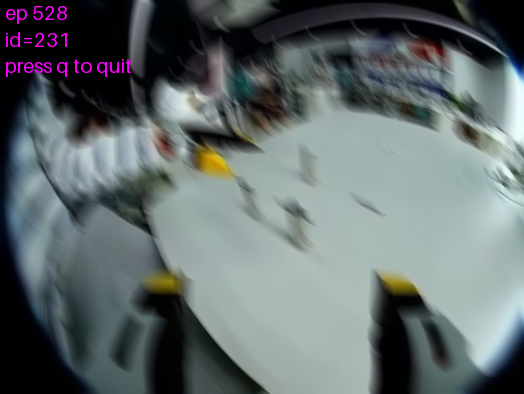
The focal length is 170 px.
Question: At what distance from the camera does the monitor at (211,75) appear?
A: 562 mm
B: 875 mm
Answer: A

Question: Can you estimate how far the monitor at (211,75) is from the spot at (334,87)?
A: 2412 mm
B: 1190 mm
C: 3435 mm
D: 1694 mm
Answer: C

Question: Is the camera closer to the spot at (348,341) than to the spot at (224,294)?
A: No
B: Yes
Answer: B

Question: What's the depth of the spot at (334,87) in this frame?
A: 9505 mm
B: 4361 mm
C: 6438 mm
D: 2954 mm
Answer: D

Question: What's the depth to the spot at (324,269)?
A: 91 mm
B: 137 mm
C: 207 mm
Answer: C

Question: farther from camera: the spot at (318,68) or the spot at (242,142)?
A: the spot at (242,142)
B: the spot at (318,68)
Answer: B

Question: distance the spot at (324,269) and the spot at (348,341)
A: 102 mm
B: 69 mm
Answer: A

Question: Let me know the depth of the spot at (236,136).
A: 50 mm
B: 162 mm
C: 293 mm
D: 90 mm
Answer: C

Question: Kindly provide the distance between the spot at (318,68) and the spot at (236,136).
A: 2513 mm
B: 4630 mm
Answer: B

